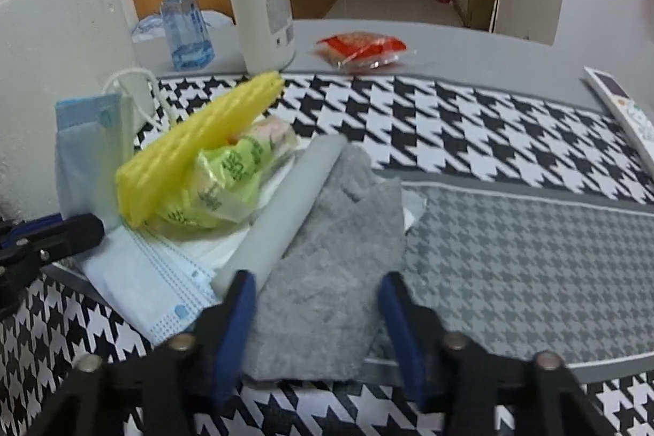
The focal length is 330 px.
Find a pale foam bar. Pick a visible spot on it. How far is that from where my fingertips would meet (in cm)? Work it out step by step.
Where the fingertips would meet: pixel (319, 284), depth ≈ 12.9 cm
Pale foam bar: pixel (284, 205), depth ≈ 16.1 cm
Ahead = object depth − fingertip depth = 16.1 − 12.9 = 3.2 cm
Right of the fingertips ≈ -1.7 cm
Down from the fingertips ≈ -3.1 cm
Distance = √(ahead² + right² + down²) = √(3.2² + (-1.7)² + (-3.1)²) = 4.8 cm
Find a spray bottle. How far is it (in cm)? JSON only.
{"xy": [182, 17], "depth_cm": 29.3}
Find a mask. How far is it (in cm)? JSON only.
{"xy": [86, 151], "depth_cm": 13.1}
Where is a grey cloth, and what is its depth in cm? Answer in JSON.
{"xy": [328, 247], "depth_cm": 15.1}
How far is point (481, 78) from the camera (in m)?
0.27
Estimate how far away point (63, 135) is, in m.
0.12
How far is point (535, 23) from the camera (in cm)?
101.2
